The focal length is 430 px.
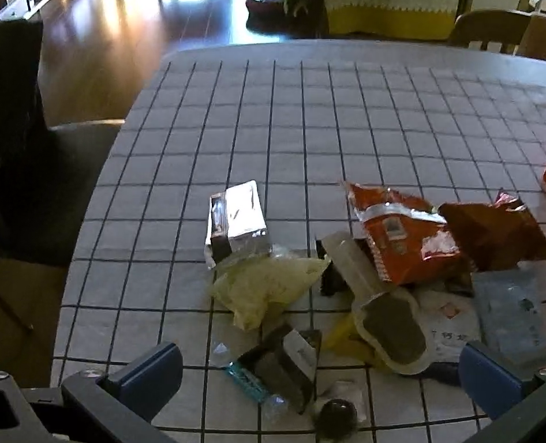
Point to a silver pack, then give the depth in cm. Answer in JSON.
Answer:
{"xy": [237, 219], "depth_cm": 33.1}

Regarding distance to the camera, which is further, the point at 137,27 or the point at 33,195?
the point at 137,27

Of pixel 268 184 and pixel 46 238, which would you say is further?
pixel 46 238

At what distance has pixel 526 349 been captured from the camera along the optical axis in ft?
0.897

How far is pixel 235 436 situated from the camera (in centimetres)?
26.4

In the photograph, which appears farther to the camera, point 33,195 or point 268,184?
point 33,195

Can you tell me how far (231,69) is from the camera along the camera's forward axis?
58.2 cm

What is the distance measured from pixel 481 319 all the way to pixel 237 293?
0.601ft

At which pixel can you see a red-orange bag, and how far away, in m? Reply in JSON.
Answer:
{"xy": [401, 233], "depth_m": 0.311}

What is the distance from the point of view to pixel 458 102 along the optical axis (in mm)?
533

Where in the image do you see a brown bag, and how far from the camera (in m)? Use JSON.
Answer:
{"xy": [494, 233], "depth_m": 0.316}

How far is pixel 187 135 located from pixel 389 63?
1.059ft

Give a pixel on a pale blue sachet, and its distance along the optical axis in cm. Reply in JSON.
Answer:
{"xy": [508, 314], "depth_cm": 28.7}

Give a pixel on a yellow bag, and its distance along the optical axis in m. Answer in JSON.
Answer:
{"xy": [263, 285], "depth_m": 0.293}

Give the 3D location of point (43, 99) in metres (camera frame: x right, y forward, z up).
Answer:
(-1.273, 2.077, 0.673)

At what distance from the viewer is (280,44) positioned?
25.03 inches

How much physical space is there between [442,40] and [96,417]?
2.302 metres

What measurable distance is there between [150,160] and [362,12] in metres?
1.775

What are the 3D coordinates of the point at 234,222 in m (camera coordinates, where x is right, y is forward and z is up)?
(-0.030, 0.327, -0.001)

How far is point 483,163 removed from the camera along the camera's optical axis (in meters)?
0.447

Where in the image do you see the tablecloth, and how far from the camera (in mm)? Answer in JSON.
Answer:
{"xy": [355, 107], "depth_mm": 516}

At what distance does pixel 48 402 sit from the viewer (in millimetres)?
81

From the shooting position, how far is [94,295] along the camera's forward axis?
34.0 cm
